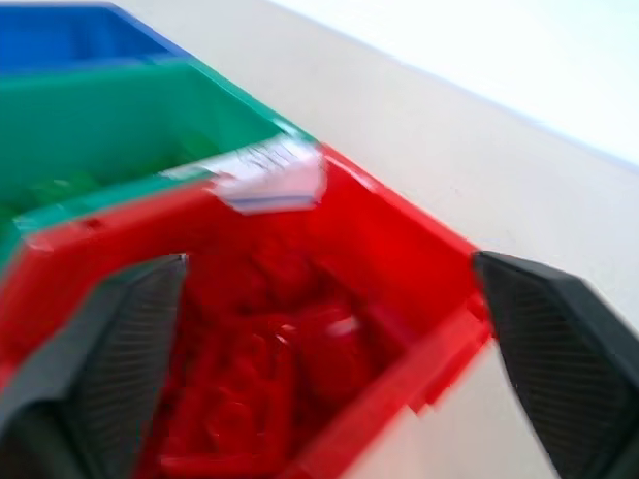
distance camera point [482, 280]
9.7 cm.
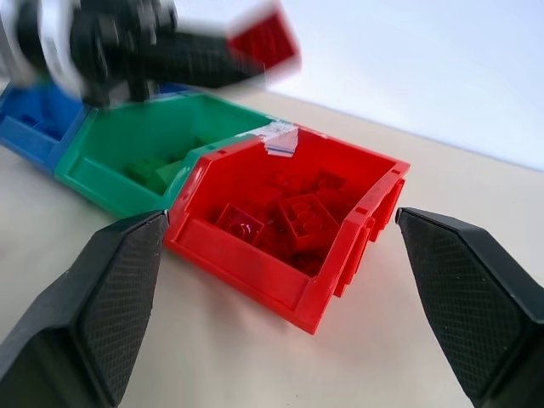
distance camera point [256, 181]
29.2 cm.
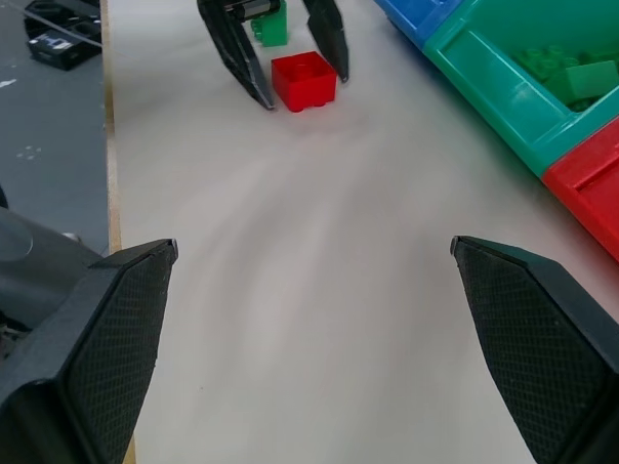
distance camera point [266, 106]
25.2 cm.
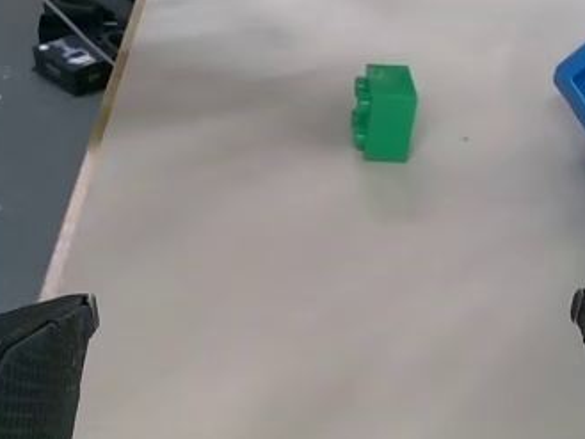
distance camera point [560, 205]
29.0 cm.
